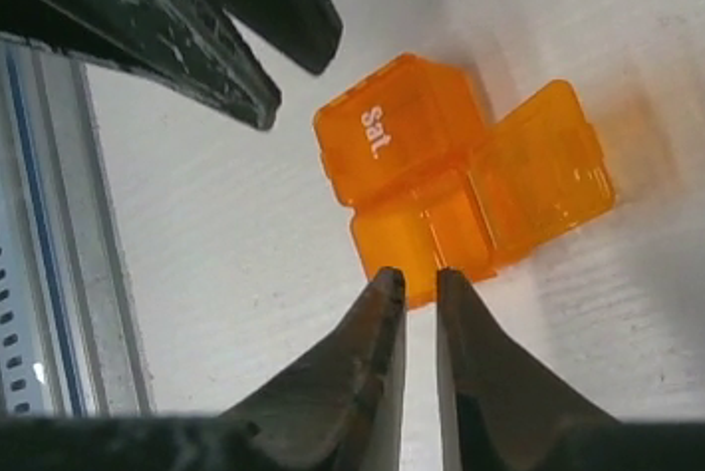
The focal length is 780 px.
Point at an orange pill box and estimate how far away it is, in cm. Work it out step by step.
Pixel: (445, 187)
Edges: (419, 57), (505, 263)
Apparent span = √((505 - 419)² + (263 - 57)²) = 223 px
True span ≈ 5.4 cm
Distance from the camera = focal length · true span / apparent span = 780 · 5.4 / 223 = 18.9 cm
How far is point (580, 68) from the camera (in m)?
0.188
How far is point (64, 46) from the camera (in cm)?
16.8
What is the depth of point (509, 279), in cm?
20.2
